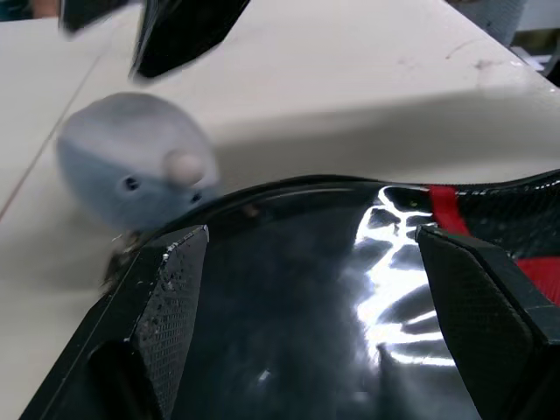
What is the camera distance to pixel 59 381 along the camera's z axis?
0.174ft

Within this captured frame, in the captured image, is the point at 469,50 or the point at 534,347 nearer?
the point at 534,347

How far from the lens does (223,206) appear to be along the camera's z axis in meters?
0.167

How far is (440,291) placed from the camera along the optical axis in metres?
0.087

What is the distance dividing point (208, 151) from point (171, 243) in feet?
0.331

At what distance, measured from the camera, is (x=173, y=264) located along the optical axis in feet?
0.243

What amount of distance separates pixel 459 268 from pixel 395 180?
0.120 metres

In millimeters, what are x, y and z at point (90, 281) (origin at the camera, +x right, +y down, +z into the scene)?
(-87, 32, 158)

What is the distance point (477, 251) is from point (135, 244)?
0.149m

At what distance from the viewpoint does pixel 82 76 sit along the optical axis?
310 mm

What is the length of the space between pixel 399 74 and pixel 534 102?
99mm

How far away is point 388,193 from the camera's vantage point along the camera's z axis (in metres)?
0.167

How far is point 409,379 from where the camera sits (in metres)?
0.120

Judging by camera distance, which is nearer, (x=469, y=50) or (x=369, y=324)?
(x=369, y=324)

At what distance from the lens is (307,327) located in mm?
133

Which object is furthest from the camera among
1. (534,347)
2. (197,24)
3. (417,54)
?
(417,54)

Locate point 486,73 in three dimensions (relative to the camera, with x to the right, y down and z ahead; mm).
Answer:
(171, -115, 281)

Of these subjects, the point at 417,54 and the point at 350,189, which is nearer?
the point at 350,189

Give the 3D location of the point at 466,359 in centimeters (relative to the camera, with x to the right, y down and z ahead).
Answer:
(4.1, 3.2, 7.4)

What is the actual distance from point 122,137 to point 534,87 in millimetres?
294

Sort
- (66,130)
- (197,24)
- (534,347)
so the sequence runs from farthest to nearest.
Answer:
1. (66,130)
2. (197,24)
3. (534,347)

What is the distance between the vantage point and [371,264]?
5.94 inches

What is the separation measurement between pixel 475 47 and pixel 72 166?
0.345 m
